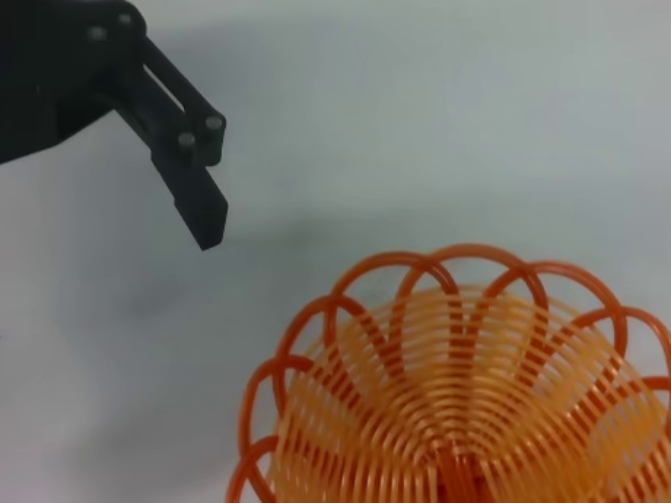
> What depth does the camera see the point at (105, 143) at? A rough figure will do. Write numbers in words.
thirty-nine centimetres
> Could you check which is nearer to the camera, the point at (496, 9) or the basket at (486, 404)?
the basket at (486, 404)
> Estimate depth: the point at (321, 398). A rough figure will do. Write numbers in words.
twenty-seven centimetres
